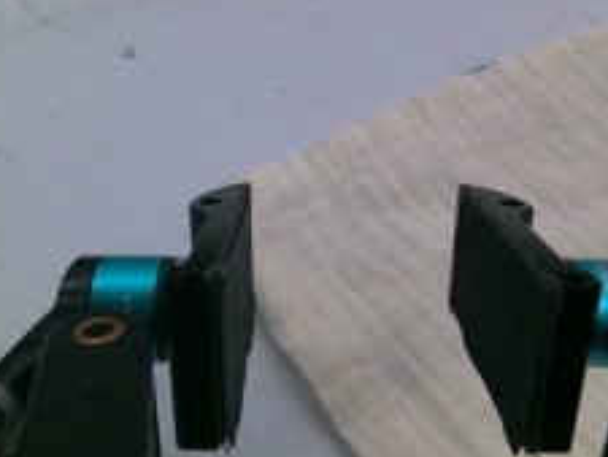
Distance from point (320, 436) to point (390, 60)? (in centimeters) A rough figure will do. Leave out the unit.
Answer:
15
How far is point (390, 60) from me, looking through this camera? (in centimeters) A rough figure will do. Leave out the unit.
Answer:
23
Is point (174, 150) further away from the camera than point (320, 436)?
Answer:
yes
